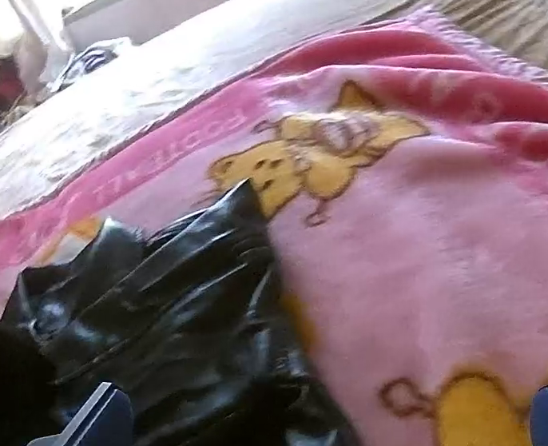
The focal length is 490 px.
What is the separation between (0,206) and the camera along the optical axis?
0.919m

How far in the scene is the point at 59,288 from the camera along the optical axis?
48.0 cm

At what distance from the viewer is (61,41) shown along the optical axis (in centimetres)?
244.2

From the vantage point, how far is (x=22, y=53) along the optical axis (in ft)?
7.622

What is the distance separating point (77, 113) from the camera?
3.986ft

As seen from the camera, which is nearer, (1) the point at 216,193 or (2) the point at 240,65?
(1) the point at 216,193

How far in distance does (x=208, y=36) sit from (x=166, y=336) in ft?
3.418

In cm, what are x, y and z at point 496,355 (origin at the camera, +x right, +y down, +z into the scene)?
(11.1, 6.6, 22.3)

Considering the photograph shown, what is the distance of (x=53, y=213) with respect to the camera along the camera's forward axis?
2.257 ft

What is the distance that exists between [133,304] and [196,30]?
3.843ft

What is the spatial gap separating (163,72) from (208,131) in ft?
1.785

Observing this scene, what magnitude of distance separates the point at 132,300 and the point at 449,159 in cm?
26.0

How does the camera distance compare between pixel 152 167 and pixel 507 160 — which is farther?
pixel 152 167

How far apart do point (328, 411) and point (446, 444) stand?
59 millimetres

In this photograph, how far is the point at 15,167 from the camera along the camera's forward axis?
1128mm

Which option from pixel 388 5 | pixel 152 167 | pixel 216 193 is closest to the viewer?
pixel 216 193

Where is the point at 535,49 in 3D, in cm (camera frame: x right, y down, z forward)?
(28.2, -19.8, 46.5)

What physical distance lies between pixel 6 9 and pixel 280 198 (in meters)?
2.586

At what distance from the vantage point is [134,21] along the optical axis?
2.589 metres

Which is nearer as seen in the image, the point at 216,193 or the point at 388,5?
the point at 216,193

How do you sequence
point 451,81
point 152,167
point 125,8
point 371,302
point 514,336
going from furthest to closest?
point 125,8, point 152,167, point 451,81, point 371,302, point 514,336

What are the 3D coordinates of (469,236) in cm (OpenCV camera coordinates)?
(12.2, 0.8, 29.2)

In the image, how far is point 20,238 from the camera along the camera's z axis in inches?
26.69
